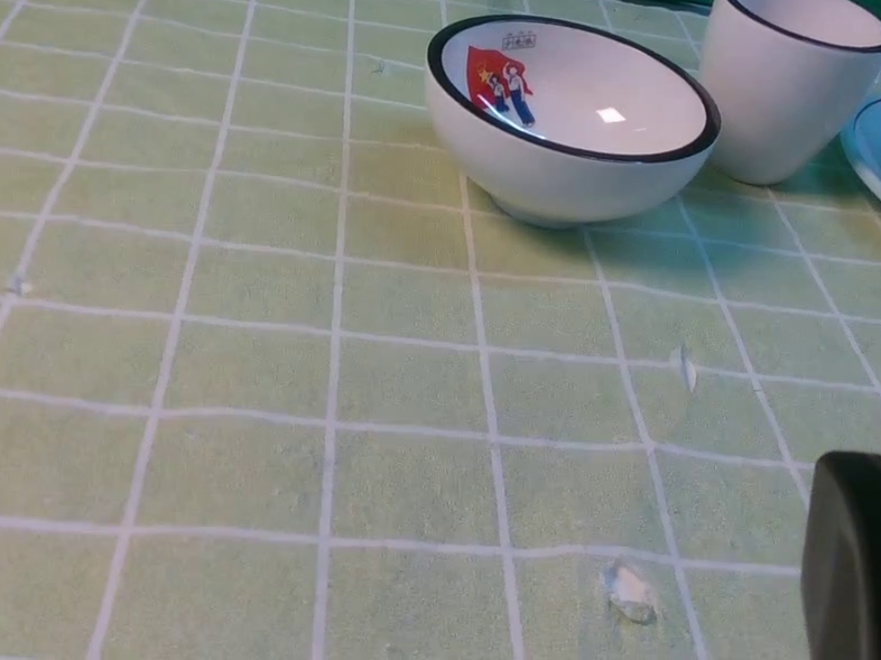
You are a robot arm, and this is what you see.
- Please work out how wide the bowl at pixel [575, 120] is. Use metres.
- about 0.10 metres
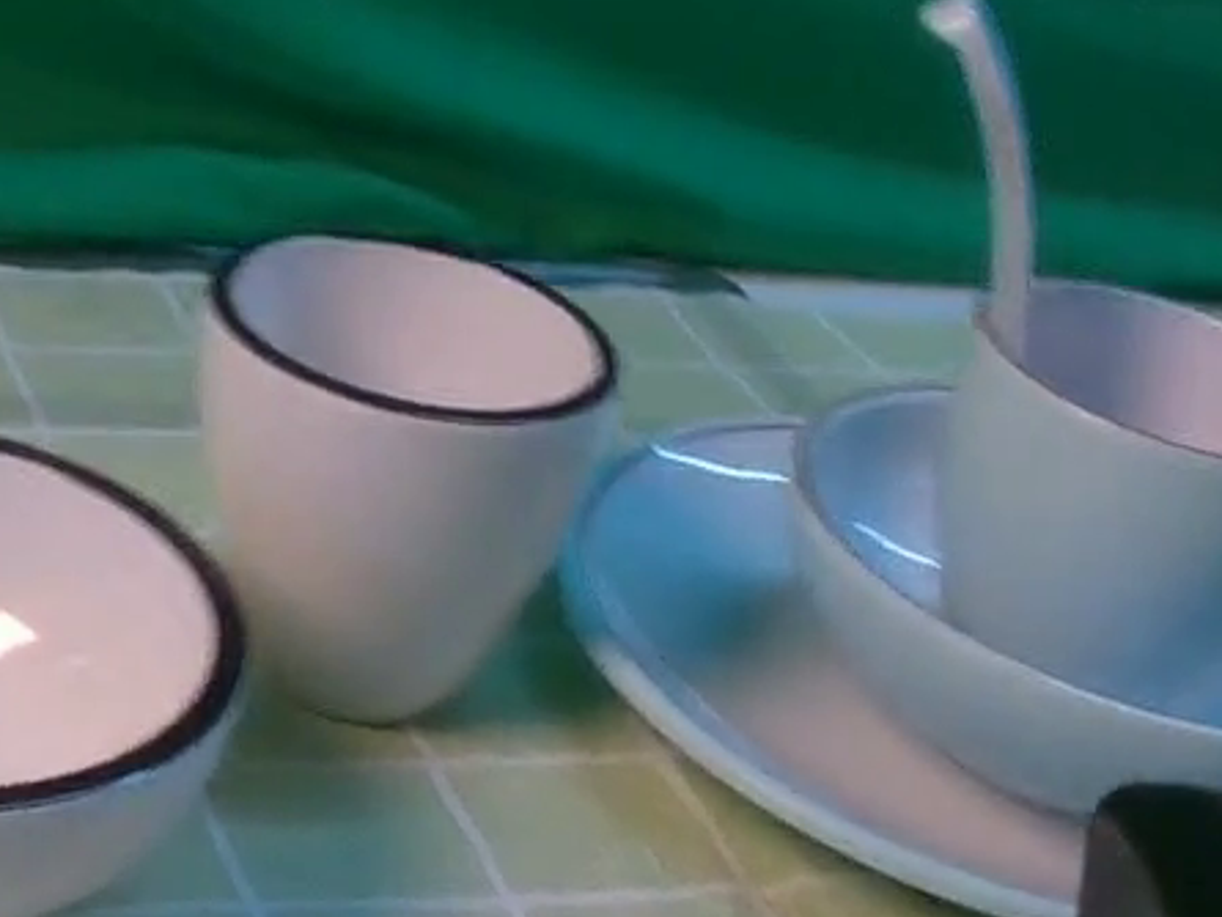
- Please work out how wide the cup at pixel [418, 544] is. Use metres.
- about 0.07 metres
